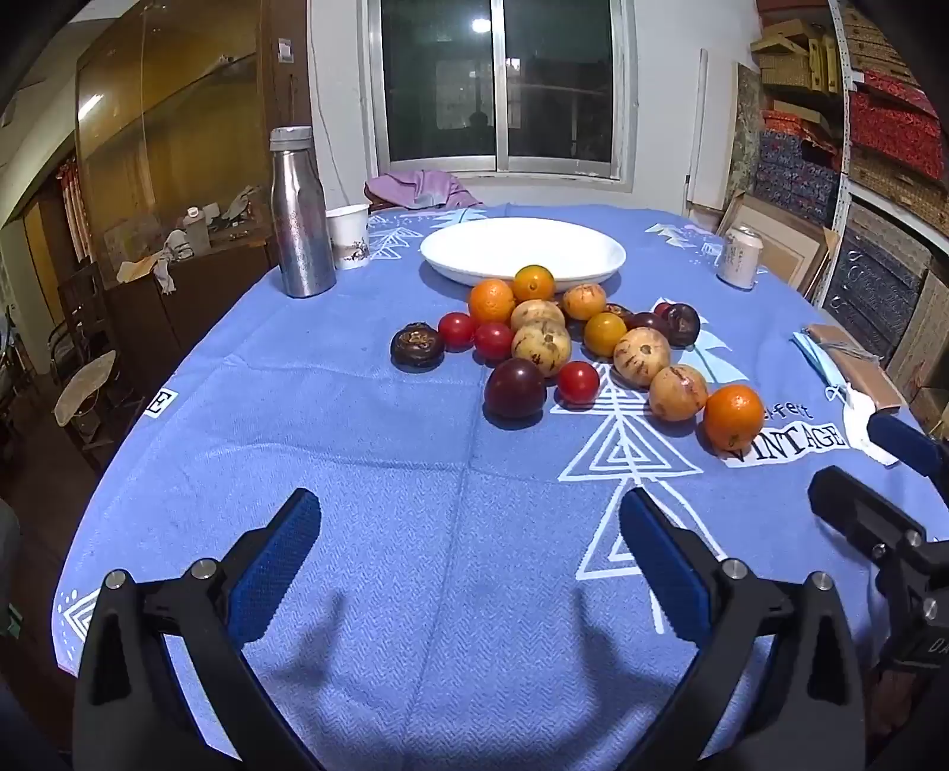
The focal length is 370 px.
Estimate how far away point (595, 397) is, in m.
0.24
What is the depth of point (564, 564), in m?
0.16
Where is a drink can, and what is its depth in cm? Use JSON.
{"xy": [739, 257], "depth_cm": 39.7}
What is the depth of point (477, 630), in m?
0.14
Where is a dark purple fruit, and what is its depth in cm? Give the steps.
Pixel: (515, 389)
Endpoints: (485, 388), (545, 388)
Span in the image = 545 - 485 = 60 px
Actual span ≈ 3.8 cm
Depth = focal length × actual span / span in the image = 370 × 3.8 / 60 = 23.4 cm
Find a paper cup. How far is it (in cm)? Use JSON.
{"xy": [349, 236], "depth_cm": 44.7}
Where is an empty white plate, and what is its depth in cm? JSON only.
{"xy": [522, 249], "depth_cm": 48.5}
